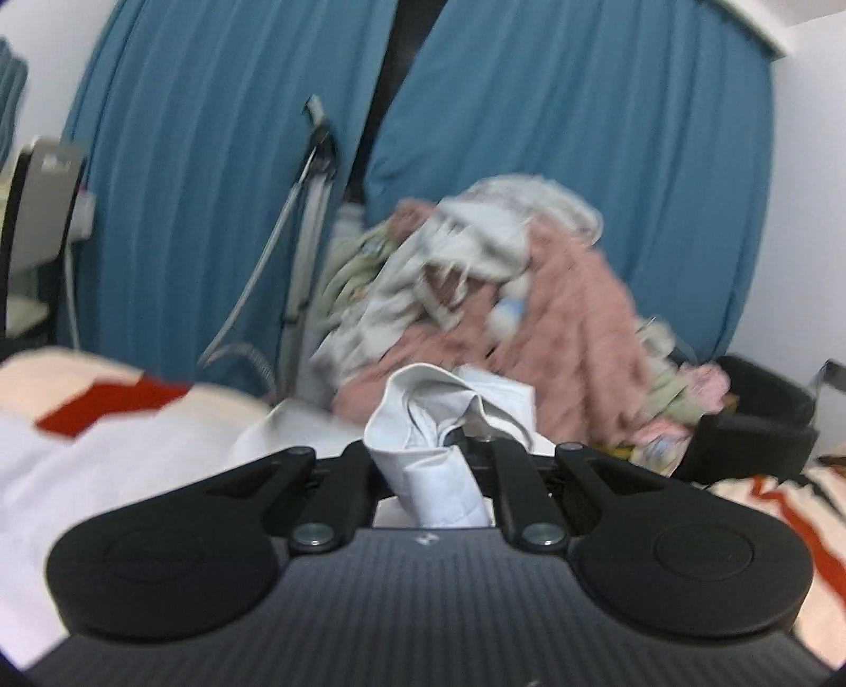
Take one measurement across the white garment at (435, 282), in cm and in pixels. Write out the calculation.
True size ≈ 63.9 cm
Edge pixels: (333, 385), (507, 211)
Apparent size = √((507 − 333)² + (385 − 211)²) = 246 px
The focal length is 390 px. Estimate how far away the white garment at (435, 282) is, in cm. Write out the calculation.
Distance = focal length × true size ÷ apparent size = 390 × 63.9 ÷ 246 = 101.3 cm
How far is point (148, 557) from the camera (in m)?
0.042
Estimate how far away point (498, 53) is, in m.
1.193
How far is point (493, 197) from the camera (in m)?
1.081
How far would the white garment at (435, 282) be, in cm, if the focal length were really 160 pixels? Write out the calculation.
Distance = focal length × true size ÷ apparent size = 160 × 63.9 ÷ 246 = 41.6 cm
